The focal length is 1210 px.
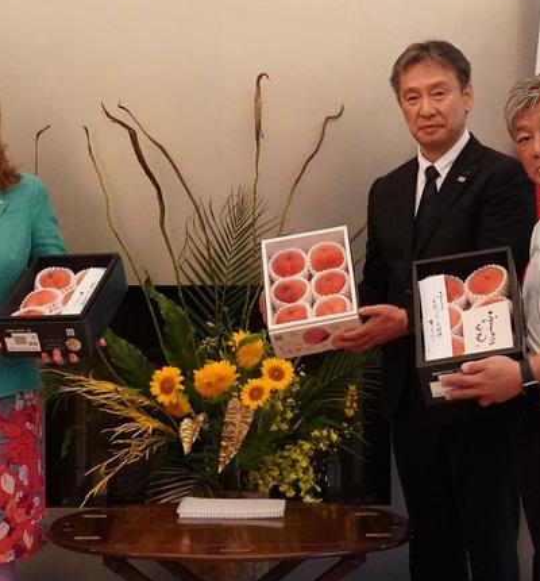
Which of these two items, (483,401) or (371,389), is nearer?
(483,401)

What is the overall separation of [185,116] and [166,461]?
1158mm

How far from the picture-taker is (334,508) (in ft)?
10.7

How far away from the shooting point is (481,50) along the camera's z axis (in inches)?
161

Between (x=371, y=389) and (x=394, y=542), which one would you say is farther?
(x=371, y=389)

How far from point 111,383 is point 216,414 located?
455 millimetres

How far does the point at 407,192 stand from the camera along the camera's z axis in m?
3.16

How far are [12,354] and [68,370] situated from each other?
105cm

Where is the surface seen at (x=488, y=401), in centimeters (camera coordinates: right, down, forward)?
(48, 24, 264)

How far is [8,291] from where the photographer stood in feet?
9.90

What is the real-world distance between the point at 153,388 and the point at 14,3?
4.90 feet

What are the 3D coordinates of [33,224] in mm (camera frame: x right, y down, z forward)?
(-604, -166, 3092)

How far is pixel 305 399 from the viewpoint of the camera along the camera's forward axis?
359cm

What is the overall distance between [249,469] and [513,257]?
1129mm

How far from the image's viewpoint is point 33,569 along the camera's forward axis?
4.20 meters

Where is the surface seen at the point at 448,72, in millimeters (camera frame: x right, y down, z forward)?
(443, -538, 3036)

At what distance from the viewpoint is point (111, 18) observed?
403 cm

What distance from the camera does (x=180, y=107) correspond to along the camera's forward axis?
4055 millimetres

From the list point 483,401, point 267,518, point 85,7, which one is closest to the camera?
point 483,401

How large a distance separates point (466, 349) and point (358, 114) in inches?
63.2

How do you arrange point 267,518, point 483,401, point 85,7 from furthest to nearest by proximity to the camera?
1. point 85,7
2. point 267,518
3. point 483,401

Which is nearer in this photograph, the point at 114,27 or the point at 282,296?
the point at 282,296

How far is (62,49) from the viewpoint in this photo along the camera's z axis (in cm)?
403
